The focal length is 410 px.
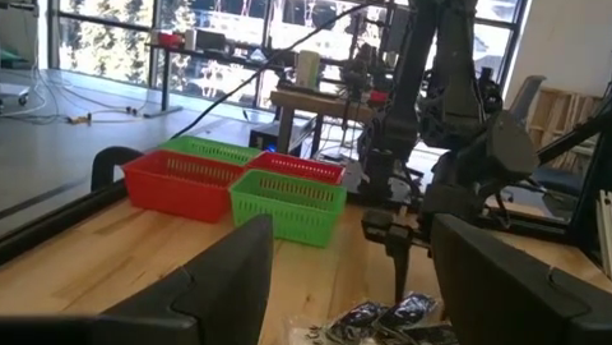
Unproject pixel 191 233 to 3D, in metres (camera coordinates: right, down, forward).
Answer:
(-0.147, 0.078, 0.545)

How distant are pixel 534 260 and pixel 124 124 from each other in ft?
14.28

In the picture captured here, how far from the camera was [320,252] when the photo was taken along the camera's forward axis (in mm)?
548

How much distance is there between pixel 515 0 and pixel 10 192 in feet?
14.16

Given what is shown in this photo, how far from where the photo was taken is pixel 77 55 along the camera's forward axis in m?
4.39

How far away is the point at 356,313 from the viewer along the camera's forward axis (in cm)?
39.5

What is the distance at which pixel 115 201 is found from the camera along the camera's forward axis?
592 mm

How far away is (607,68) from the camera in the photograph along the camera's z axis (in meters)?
3.74

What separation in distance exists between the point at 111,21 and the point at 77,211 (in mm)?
4382

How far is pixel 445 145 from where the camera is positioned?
1.683 ft

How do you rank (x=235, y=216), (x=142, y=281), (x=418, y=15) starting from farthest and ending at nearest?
(x=418, y=15) > (x=235, y=216) > (x=142, y=281)

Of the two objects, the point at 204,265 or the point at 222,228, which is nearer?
the point at 204,265

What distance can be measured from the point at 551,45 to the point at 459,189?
415.0 cm

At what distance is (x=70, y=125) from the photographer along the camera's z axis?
3.75m

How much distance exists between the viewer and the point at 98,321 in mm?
36

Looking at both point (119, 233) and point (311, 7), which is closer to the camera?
point (119, 233)

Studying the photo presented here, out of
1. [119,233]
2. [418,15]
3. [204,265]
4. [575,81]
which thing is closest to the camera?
[204,265]

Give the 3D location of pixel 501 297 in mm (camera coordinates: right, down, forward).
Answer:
(35, 22, 73)

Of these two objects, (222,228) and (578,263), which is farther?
(578,263)

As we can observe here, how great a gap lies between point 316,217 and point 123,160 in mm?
340

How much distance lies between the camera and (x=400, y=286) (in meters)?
0.47

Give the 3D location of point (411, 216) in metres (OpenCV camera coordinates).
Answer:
(0.184, 0.076, 0.718)

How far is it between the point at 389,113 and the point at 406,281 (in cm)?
28.8
